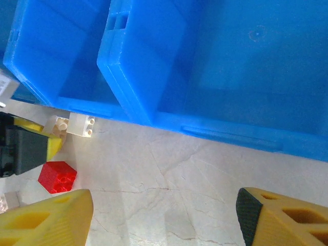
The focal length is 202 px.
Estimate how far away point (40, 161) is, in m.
0.265
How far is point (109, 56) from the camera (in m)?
0.140
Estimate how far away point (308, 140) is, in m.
0.124
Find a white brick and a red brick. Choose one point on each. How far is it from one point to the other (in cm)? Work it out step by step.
White brick: pixel (80, 125), depth ≈ 29.0 cm
Red brick: pixel (57, 176), depth ≈ 27.6 cm
Gap in the image plane ≈ 7.6 cm
Depth gap = 29.0 - 27.6 = 1.4 cm
Total distance = √(gap in the image plane² + depth gap²) = √(7.6² + 1.4²) = 7.7 cm
